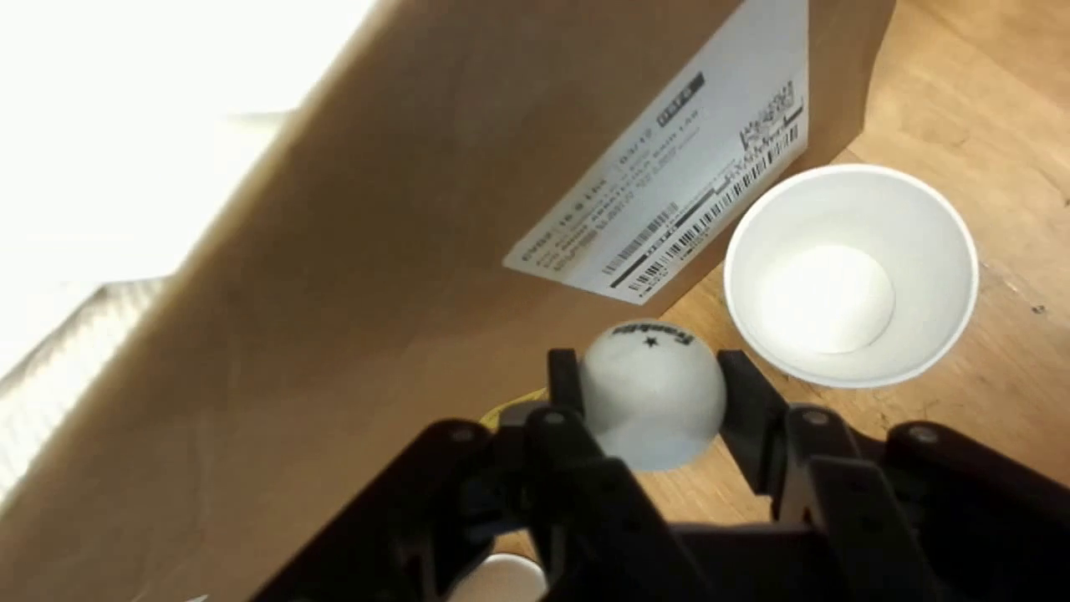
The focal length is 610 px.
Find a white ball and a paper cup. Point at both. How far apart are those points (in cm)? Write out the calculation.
White ball: at (652, 379), depth: about 15.4 cm
Paper cup: at (853, 278), depth: about 31.1 cm
Gap across the image: about 13.4 cm
Depth gap = 31.1 - 15.4 = 15.7 cm
Straight-line distance = sqrt(gap across the image^2 + depth gap^2) = sqrt(13.4^2 + 15.7^2) = 20.6 cm
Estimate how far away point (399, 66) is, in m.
0.088
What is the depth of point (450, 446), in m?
0.114
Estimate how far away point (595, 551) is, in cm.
8.3
